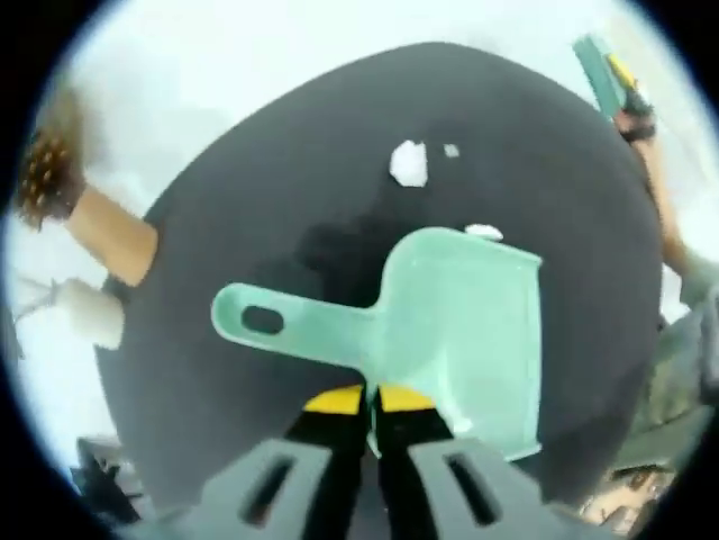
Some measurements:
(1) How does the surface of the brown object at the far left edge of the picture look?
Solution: It looks bumpy, with many small lighter spots on a dark brown background.
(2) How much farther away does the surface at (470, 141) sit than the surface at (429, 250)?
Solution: 84 mm
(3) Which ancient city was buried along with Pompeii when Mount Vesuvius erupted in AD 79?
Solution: Herculaneum
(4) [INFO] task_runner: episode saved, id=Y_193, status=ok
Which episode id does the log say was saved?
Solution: Y_193
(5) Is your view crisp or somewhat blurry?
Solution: It is somewhat blurry, with little fine detail.
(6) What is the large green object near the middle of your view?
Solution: A dustpan
